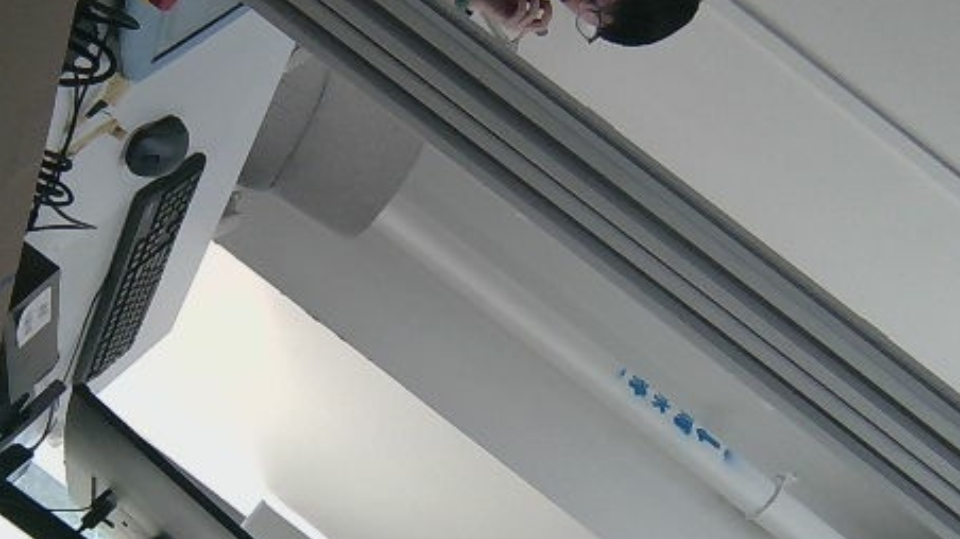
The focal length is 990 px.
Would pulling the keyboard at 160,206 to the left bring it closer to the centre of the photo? no
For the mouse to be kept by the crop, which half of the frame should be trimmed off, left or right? right
